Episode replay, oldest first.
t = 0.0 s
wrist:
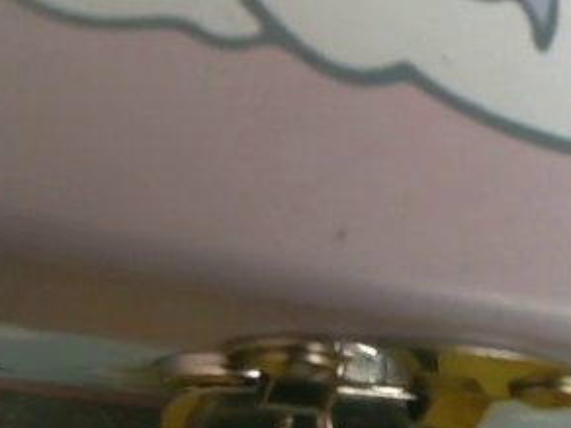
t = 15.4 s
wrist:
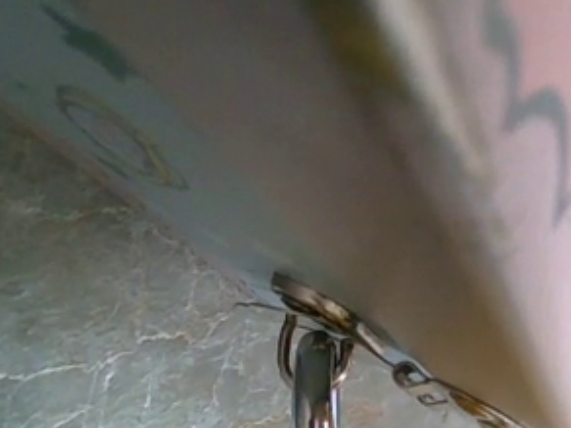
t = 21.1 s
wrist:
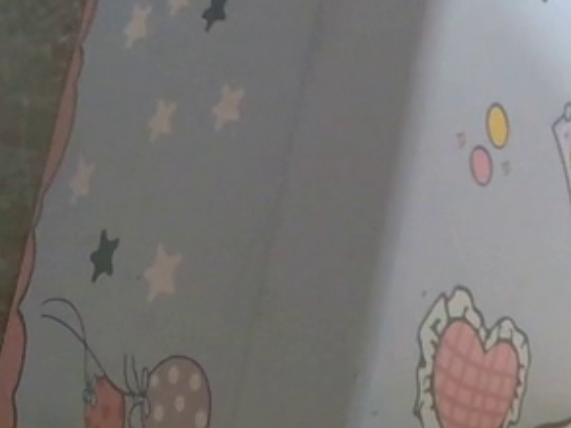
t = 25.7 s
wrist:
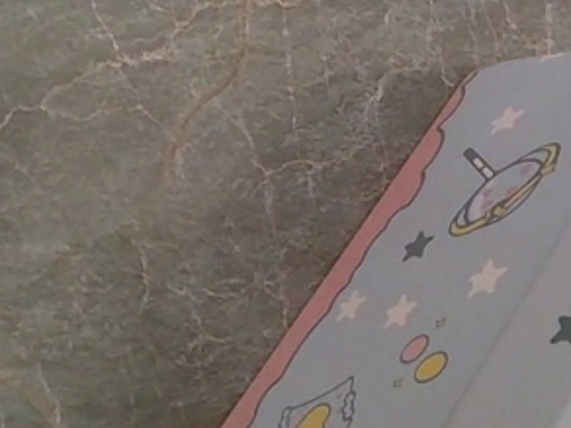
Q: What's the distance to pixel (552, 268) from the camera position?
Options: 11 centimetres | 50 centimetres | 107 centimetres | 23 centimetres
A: 11 centimetres
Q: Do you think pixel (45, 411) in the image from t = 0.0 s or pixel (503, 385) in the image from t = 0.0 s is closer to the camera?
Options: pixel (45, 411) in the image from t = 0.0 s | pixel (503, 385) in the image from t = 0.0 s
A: pixel (503, 385) in the image from t = 0.0 s
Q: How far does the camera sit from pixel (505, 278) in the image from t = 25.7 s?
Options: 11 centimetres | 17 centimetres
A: 11 centimetres
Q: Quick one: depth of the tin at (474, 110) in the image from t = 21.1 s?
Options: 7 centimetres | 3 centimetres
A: 7 centimetres
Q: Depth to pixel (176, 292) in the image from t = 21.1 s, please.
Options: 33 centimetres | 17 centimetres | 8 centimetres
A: 8 centimetres
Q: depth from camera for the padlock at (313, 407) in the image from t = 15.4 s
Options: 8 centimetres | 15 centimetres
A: 8 centimetres
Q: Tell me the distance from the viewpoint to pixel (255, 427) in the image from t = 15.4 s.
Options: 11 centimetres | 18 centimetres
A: 18 centimetres
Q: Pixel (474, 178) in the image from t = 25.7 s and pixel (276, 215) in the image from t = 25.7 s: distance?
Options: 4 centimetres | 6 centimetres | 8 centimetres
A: 4 centimetres
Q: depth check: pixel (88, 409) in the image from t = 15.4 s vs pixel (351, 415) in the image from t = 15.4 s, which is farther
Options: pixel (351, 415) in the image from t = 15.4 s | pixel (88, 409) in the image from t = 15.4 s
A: pixel (351, 415) in the image from t = 15.4 s
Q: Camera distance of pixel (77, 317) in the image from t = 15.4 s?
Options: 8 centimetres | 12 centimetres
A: 12 centimetres
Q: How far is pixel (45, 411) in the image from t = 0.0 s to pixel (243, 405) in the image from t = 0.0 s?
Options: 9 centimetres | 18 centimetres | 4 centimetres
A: 4 centimetres
